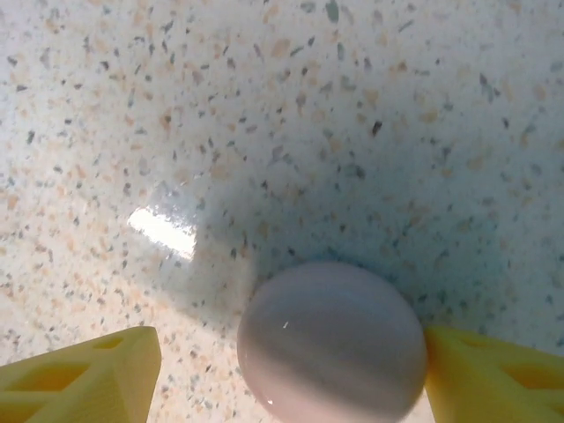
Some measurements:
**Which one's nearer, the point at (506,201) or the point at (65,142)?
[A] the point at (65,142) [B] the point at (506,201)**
B

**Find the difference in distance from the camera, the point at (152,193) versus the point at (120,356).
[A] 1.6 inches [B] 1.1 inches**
B

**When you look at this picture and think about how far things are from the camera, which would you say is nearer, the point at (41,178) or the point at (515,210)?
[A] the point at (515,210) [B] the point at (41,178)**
A

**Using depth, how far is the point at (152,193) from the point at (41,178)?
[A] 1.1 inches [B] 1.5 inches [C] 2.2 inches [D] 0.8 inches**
B

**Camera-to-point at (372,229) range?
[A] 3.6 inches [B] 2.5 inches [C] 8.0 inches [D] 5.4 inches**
A

